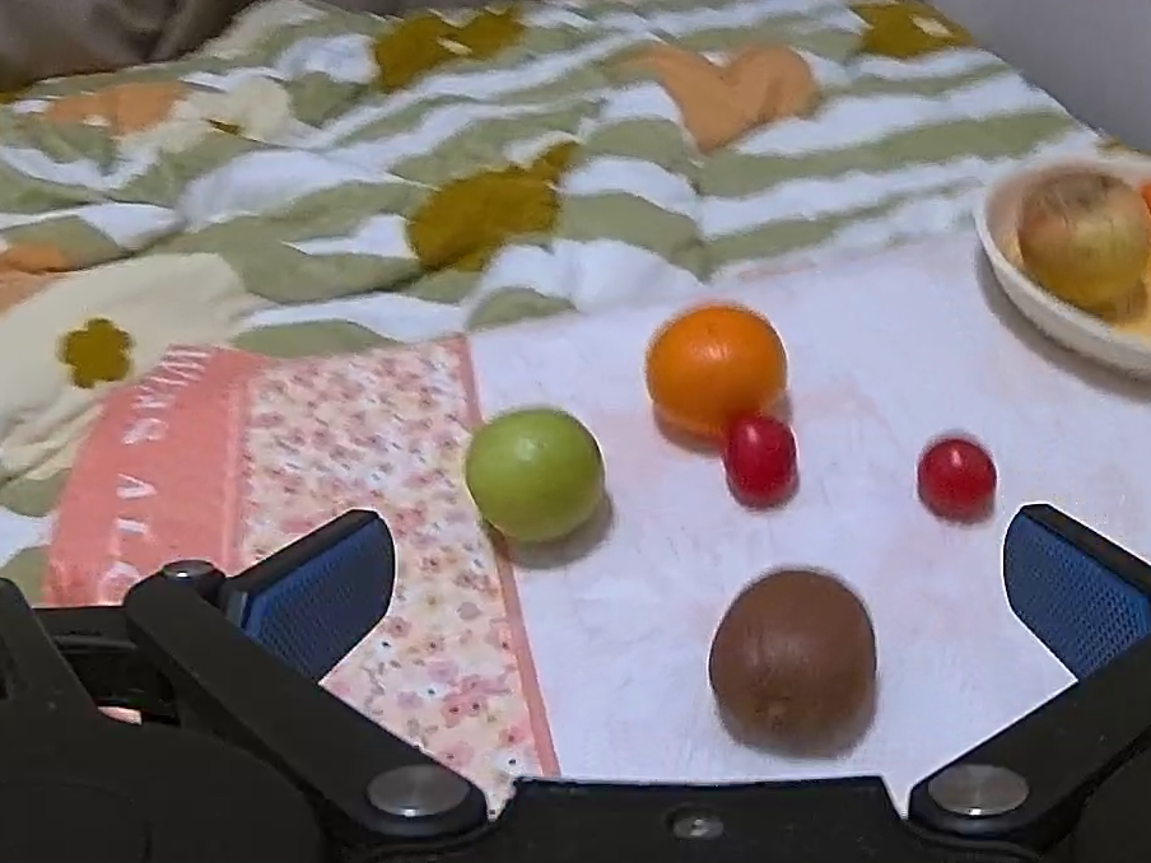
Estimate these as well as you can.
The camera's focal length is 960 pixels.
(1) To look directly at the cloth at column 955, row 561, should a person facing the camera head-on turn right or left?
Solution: Left
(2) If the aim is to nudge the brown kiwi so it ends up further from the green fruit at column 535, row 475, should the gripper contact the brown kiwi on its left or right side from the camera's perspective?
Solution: Left
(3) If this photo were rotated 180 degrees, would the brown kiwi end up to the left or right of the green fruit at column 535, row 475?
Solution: Left
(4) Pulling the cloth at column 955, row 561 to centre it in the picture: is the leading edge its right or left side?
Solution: Left
